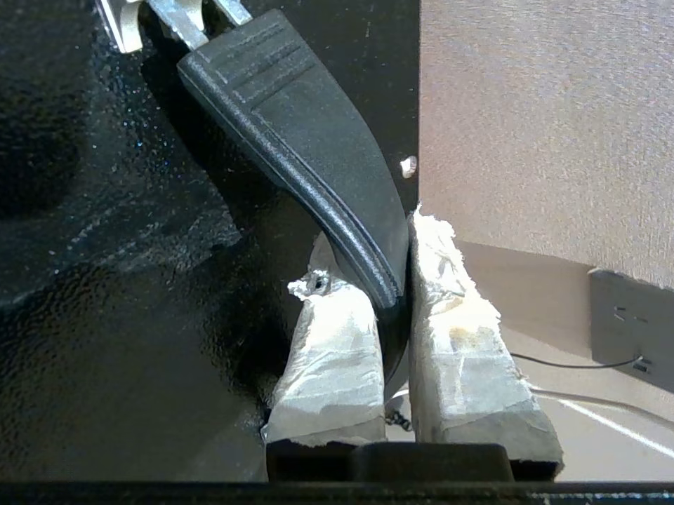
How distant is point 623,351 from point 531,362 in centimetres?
16.1

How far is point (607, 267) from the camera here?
0.35 m

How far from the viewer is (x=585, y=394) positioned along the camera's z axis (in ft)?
1.90

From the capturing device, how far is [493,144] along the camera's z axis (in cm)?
30.1

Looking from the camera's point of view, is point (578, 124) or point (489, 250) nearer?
point (578, 124)

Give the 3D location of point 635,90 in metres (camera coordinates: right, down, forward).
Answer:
(0.147, -0.080, 0.220)

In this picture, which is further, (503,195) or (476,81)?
(503,195)

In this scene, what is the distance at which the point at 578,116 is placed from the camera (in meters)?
0.25

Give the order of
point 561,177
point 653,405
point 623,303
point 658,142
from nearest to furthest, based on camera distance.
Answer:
1. point 658,142
2. point 561,177
3. point 623,303
4. point 653,405

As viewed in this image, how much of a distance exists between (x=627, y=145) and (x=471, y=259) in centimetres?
20.9

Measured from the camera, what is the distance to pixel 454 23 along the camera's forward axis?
24.2 centimetres

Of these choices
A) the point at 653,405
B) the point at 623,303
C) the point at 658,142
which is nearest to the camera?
the point at 658,142

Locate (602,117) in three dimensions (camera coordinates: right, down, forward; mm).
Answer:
(144, -73, 242)

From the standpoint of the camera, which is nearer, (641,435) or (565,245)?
(565,245)

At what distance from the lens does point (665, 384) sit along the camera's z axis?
0.45 m

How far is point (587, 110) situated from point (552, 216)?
0.342 ft

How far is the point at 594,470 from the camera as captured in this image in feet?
1.94

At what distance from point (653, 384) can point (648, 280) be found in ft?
0.64

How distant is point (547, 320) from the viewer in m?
0.47

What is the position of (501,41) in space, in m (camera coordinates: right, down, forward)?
(0.087, -0.111, 0.237)

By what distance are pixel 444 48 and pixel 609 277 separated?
22.7cm

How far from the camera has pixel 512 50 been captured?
0.24 metres

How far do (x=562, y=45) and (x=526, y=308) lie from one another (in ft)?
1.02
